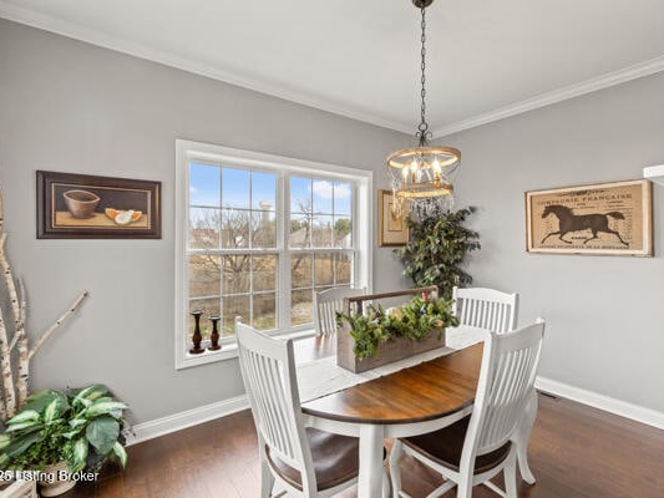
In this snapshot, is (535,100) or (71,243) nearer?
(71,243)

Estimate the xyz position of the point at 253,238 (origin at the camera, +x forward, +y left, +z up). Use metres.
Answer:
(3.10, 0.71, 0.10)

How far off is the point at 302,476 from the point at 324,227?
253 centimetres

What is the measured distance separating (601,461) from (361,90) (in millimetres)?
3249

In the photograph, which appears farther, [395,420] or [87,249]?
[87,249]

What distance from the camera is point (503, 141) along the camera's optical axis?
3.48 m

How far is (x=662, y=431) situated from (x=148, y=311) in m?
3.86

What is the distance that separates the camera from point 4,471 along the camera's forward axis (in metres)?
1.79

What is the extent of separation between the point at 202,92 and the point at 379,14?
1.45 m

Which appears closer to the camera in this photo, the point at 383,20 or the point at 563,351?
the point at 383,20

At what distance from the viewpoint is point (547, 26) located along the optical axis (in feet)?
6.97

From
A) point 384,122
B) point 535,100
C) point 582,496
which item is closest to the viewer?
point 582,496

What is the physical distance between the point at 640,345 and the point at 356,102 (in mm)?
3144

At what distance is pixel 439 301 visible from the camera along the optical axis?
6.62ft

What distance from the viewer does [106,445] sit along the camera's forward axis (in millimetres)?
1880

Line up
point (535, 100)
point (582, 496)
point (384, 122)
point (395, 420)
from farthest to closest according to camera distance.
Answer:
1. point (384, 122)
2. point (535, 100)
3. point (582, 496)
4. point (395, 420)

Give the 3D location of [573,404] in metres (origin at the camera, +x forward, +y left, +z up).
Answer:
(2.91, -2.08, -1.33)

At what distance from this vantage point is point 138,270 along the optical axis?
2.45 meters

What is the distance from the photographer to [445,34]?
2.20 m

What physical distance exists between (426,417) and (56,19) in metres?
2.99

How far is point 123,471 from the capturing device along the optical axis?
2.13 meters

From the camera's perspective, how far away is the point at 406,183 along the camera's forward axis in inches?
75.6

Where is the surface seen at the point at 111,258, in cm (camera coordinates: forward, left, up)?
(234, 149, -6)
